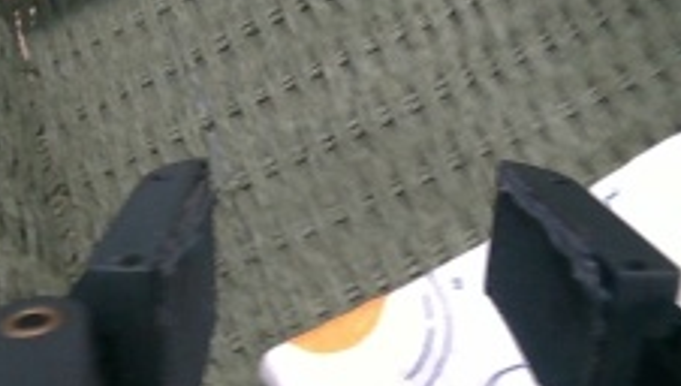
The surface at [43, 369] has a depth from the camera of 2.5 inches.
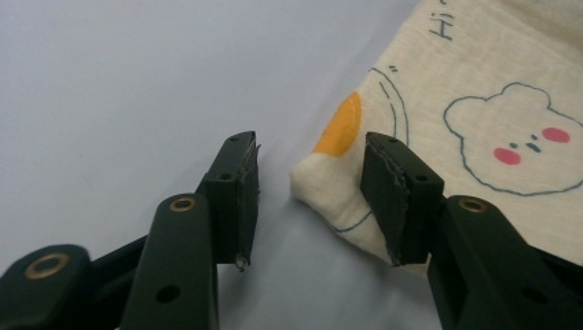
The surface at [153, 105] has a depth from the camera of 5.0 inches.
